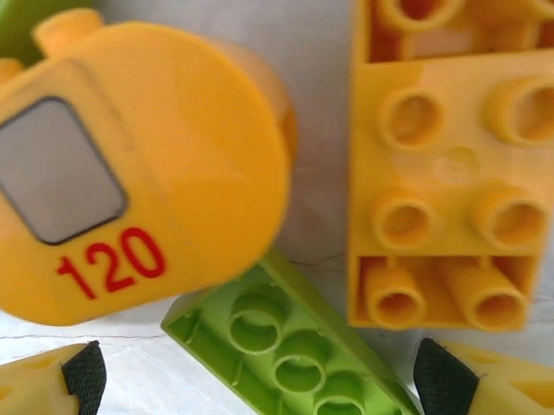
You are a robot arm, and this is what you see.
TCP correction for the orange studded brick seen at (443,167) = right by 3 cm / up by 6 cm
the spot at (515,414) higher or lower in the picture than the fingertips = lower
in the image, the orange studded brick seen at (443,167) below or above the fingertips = above
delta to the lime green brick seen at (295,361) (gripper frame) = right by 1 cm / down by 0 cm / back by 0 cm
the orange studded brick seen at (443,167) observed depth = 6 cm
